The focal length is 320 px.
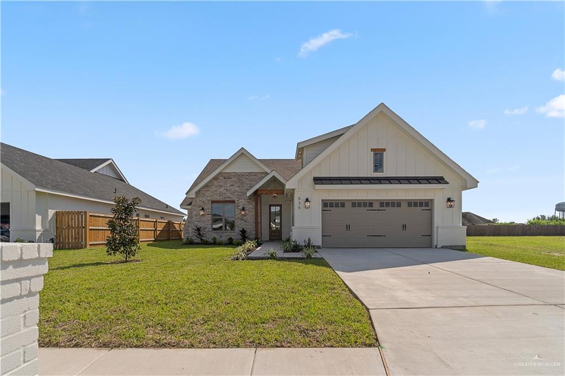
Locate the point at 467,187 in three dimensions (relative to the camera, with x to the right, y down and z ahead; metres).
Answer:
(8.38, -0.01, 14.67)

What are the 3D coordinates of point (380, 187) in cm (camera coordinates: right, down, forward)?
(434, -1, 1429)

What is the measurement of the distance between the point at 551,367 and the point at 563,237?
34145 millimetres

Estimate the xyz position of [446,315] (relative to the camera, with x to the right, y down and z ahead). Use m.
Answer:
(2.58, 2.01, 5.09)

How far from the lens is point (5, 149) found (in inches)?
660

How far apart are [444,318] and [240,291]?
11.7ft

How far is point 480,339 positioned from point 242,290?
13.1 ft

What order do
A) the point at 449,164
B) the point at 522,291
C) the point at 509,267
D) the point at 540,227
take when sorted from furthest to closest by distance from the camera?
1. the point at 540,227
2. the point at 449,164
3. the point at 509,267
4. the point at 522,291

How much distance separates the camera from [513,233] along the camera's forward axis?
31.8m

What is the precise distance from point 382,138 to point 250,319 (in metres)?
12.2

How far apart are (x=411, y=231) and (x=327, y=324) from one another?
11.6 meters

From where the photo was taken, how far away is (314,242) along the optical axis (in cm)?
1462

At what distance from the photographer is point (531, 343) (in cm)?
415

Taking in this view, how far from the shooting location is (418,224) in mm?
14922

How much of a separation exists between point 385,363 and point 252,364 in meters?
1.50

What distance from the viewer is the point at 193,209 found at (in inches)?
747

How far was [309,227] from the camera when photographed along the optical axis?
1462 centimetres

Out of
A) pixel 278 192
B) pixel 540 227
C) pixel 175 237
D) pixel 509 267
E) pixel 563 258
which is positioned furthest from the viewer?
pixel 540 227

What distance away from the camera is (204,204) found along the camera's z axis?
19.1 meters

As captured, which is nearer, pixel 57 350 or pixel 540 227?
pixel 57 350

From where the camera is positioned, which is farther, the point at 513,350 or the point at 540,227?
the point at 540,227

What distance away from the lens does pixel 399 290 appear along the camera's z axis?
257 inches

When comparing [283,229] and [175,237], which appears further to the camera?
[175,237]
